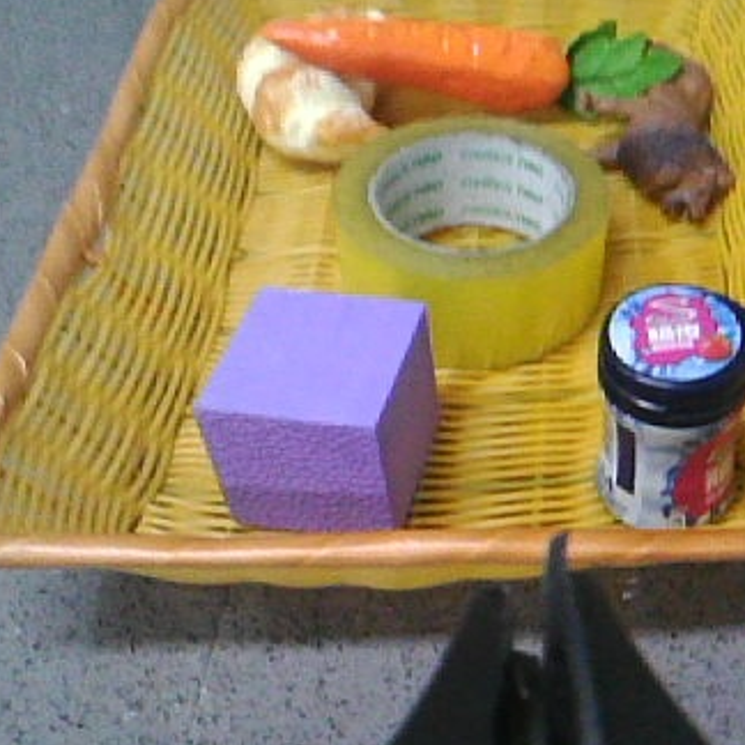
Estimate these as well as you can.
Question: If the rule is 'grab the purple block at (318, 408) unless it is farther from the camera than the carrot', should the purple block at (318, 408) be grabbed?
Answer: Yes.

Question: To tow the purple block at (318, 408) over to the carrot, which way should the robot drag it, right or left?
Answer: Right.

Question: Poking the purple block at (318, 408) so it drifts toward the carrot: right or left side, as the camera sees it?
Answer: Left.

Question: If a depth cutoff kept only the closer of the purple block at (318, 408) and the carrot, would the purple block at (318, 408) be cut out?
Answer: No.

